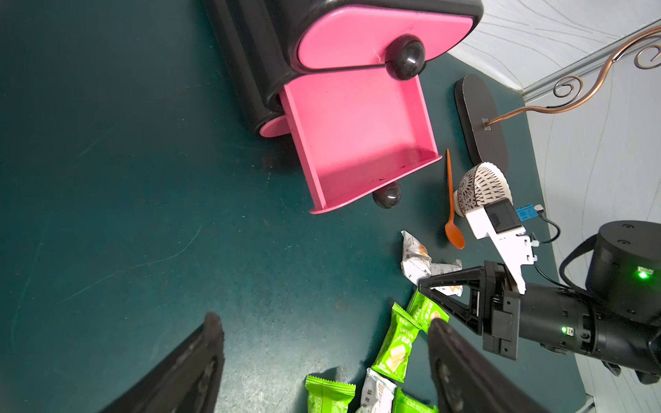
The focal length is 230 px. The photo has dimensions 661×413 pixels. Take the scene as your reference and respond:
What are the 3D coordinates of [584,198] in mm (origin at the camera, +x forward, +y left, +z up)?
(553, -616, 6)

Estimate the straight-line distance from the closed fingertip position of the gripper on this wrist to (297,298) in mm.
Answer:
174

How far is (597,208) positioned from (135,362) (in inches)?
34.02

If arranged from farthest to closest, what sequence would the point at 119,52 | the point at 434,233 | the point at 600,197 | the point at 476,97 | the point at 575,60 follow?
1. the point at 575,60
2. the point at 600,197
3. the point at 476,97
4. the point at 434,233
5. the point at 119,52

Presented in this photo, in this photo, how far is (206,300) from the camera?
0.218 meters

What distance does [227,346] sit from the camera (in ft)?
0.721

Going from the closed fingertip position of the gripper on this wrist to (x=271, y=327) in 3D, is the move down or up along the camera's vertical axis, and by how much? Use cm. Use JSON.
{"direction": "down", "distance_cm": 7.3}

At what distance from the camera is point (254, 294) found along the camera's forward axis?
0.238m

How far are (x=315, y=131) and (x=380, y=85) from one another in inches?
3.63

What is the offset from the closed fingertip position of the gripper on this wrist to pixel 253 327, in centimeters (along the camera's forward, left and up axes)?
(13.7, 7.5, -6.9)

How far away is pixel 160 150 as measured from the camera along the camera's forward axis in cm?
22.0

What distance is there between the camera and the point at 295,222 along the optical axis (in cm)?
27.2

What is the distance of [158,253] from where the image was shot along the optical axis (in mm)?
207

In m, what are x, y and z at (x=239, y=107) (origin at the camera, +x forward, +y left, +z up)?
(0.262, 0.101, 0.100)

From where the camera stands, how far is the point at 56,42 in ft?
0.649

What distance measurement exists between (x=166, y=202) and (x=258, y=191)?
85mm

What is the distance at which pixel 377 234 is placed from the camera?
32.5 centimetres

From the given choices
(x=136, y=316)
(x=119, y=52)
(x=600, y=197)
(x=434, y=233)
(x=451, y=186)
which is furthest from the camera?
(x=600, y=197)

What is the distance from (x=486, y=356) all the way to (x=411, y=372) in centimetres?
17.3

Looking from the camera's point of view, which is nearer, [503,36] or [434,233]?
[434,233]

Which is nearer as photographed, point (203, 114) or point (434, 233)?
point (203, 114)

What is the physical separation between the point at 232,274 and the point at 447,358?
0.204 metres

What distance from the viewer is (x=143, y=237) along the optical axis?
204 millimetres

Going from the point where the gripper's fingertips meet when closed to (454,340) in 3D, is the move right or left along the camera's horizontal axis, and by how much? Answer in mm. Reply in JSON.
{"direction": "right", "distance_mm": 44}

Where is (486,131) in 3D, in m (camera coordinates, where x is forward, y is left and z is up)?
(0.486, -0.335, 0.137)

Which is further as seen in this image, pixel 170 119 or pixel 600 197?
pixel 600 197

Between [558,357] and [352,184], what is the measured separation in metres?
0.644
